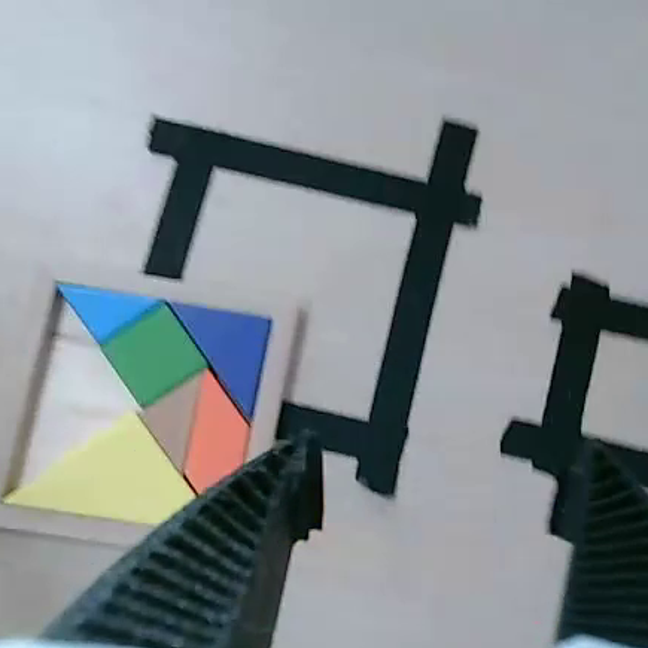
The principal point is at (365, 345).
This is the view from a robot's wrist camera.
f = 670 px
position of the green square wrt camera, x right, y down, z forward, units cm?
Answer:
(-9.3, 0.3, 29.6)
